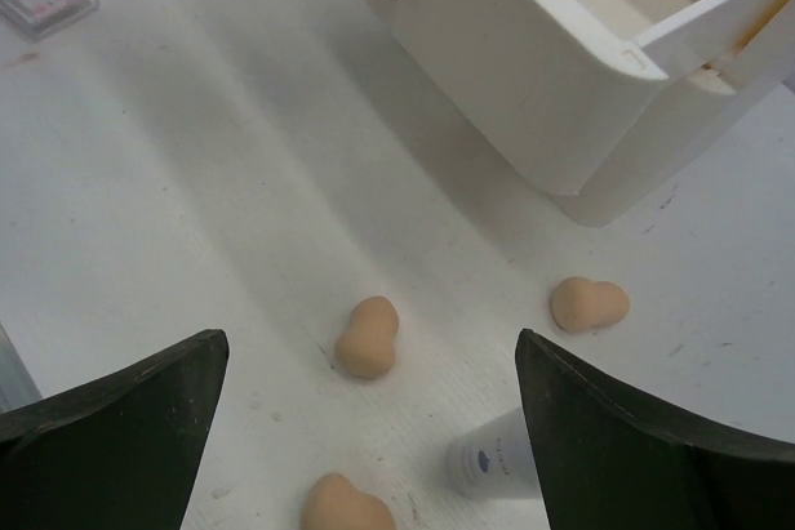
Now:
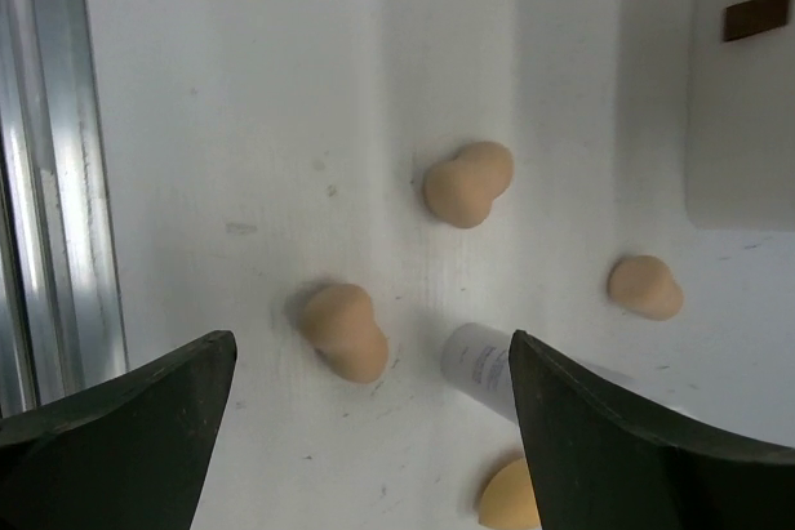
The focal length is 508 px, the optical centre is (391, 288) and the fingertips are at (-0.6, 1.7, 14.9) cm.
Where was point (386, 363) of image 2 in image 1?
[396, 519]
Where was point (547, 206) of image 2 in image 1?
[454, 305]
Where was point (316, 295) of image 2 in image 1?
[307, 501]
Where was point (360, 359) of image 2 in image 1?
out of view
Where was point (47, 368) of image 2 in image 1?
out of view
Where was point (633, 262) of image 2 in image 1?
[557, 293]
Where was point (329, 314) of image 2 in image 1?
[311, 509]
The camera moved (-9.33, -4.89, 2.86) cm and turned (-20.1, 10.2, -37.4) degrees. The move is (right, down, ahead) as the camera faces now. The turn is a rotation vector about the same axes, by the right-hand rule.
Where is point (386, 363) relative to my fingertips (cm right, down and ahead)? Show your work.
Same point in image 1: (396, 519)
Lens distortion: small
Corrected for the turn = (396, 519) rotated by (20.1, -10.2, 37.4) degrees = (233, 273)
Disparity in x = 233 - 386 = -153 px
Pixels from centre = 233 - 391 = -158 px
Depth = (focal length * move right - pixels from centre * move ahead) / disparity = (508 * (-9.33) - (-158) * 2.86) / (-153) = (-4739.64 - (-451.88)) / (-153) = -4287.76 / (-153) = 28.0 cm
Right of the camera = (x - centre x) * depth / focal length = (386 - 391) * 28.0 / 508 = -0.3 cm
Down from the camera = (y - centre y) * depth / focal length = (363 - 288) * 28.0 / 508 = 4.1 cm
From the fingertips = (right, down, depth) - fingertips = (-0.3, 4.1, 28.0) - (-0.6, 1.7, 14.9) = (0.3, 2.4, 13.1) cm
Between the fingers? no
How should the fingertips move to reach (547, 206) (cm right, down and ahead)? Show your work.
Same point in image 1: (454, 305)
Lens distortion: small
Corrected for the turn = (454, 305) rotated by (20.1, -10.2, 37.4) degrees = (404, 142)
Disparity in x = 404 - 547 = -143 px
Pixels from centre = 404 - 391 = 13 px
Depth = (focal length * move right - pixels from centre * move ahead) / disparity = (508 * (-9.33) - 13 * 2.86) / (-143) = (-4739.64 - 37.18) / (-143) = -4776.82 / (-143) = 33.4 cm
Right of the camera = (x - centre x) * depth / focal length = (547 - 391) * 33.4 / 508 = 10.3 cm
Down from the camera = (y - centre y) * depth / focal length = (206 - 288) * 33.4 / 508 = -5.4 cm
From the fingertips = (right, down, depth) - fingertips = (10.3, -5.4, 33.4) - (-0.6, 1.7, 14.9) = (10.9, -7.1, 18.5) cm
Between the fingers? no
